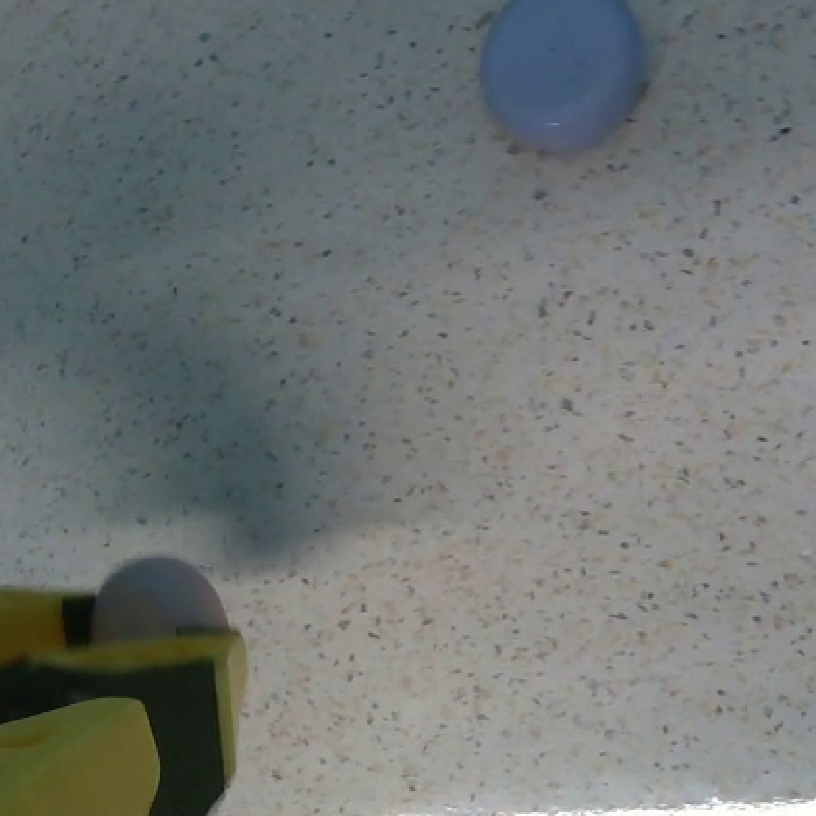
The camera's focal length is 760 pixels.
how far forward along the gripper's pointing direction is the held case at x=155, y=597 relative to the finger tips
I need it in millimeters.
101 millimeters.
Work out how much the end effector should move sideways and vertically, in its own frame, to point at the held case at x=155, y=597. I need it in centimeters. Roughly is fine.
Left 10 centimeters / down 5 centimeters.
